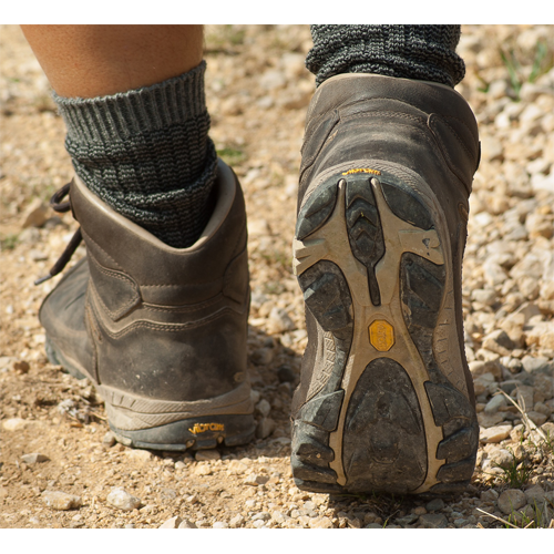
What's the depth of the gray ribbed sock at <147, 155> in this frame in cm? 66.3 centimetres
What is the depth value of the point at <52, 420> in cm? 72.7 centimetres
The large stone at <123, 500> is how far from the camera in cm? 63.8 centimetres
Give me the depth of the brown leather hiking boot at <385, 287>. Give it in cm. 55.3 centimetres
Looking at this photo, what's the depth of the small rock at <61, 500> in cm? 63.9 centimetres
Distance of the sock cuff at <135, 109> from the lens in cm? 65.0 centimetres
Calculate the distance from the brown leather hiking boot at <385, 287> to the large stone at <123, 500>. Give it in cm. 22.0 centimetres
How far does the camera sit from the rubber outsole tread at <382, 380> in cm? 57.3 centimetres
